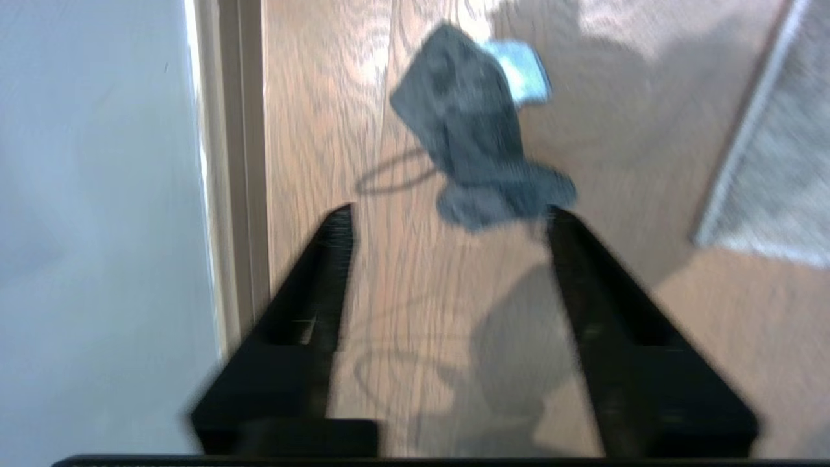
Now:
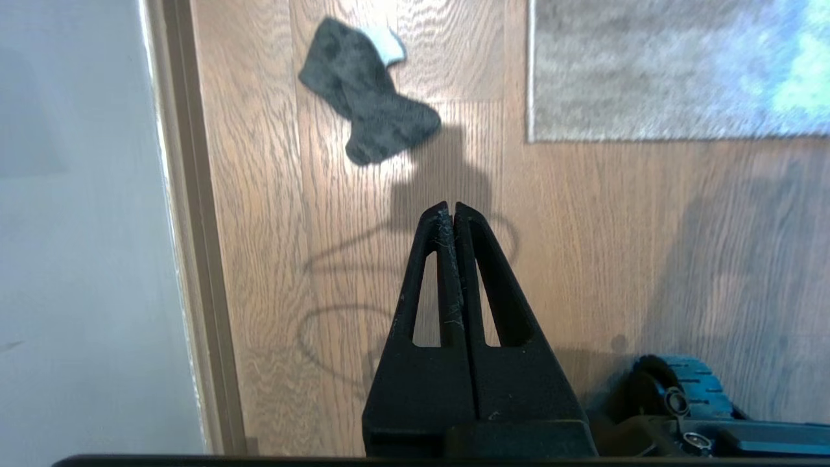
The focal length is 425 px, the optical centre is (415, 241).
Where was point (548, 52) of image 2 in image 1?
[784, 126]
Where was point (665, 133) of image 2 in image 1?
out of view
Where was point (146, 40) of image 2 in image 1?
[190, 37]
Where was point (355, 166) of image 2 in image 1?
[443, 223]
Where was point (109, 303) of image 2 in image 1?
[121, 388]
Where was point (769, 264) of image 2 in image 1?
out of view
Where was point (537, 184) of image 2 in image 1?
[686, 295]
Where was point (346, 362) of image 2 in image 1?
[391, 416]
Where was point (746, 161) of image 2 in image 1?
out of view
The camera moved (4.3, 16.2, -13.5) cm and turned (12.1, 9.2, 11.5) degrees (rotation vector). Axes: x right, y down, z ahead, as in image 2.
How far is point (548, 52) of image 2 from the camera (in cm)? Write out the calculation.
In image 1: (784, 126)
Lens distortion: small
Corrected for the turn = (784, 126) rotated by (-12.1, -9.2, -11.5) degrees = (649, 171)
Parallax in y = 171 − 52 = 119 px
Pixels from centre = 171 − 241 = -70 px
Depth = (focal length × move down − pixels from centre × move ahead) ÷ parallax = (425 × 16.2 − (-70) × (-13.5)) ÷ 119 = (6885 − 945) ÷ 119 = 5940 ÷ 119 = 49.9 cm
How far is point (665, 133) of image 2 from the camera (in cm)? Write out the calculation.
In image 1: out of view, so can't triangulate
Estimated depth ≈ 52.2 cm
